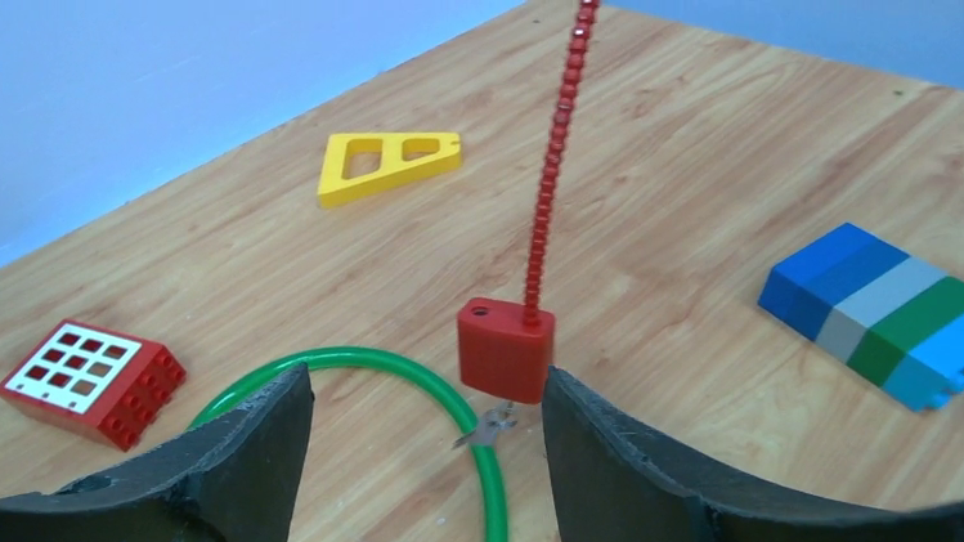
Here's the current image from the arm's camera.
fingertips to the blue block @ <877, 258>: 30.1 cm
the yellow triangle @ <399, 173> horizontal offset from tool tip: left by 3.0 cm
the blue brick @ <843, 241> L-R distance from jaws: right by 23.9 cm
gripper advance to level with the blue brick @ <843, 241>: 15.6 cm
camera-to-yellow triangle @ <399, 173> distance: 47.4 cm
